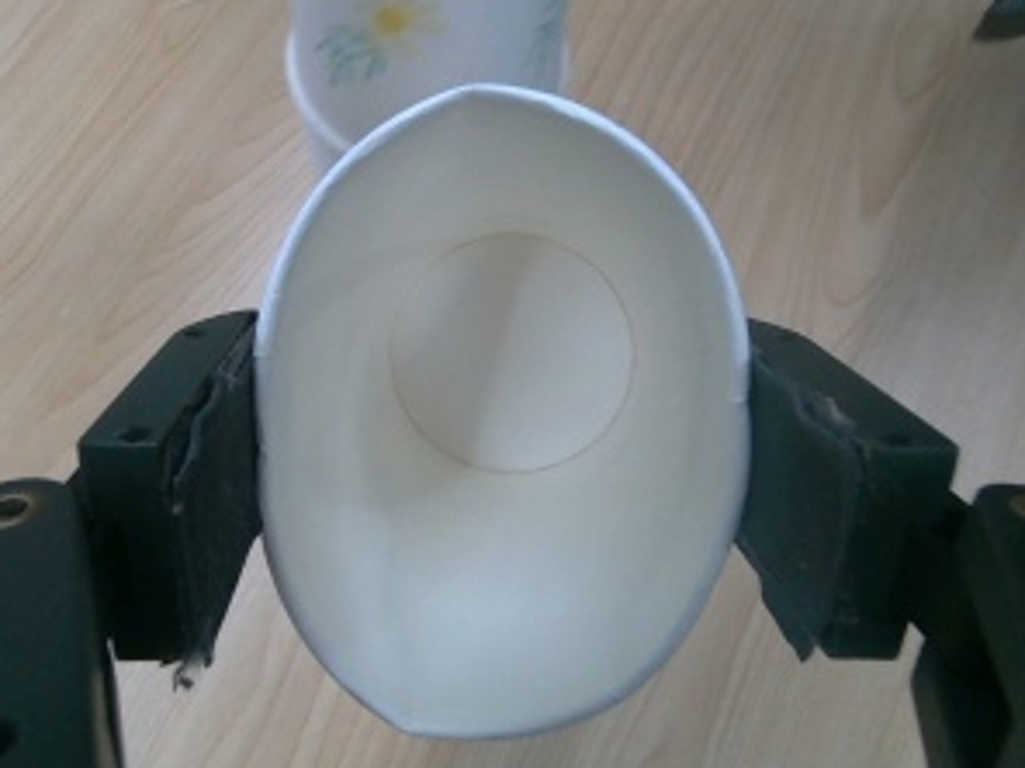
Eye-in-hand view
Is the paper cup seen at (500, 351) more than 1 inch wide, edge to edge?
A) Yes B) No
A
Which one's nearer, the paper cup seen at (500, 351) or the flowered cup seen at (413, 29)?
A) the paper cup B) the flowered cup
A
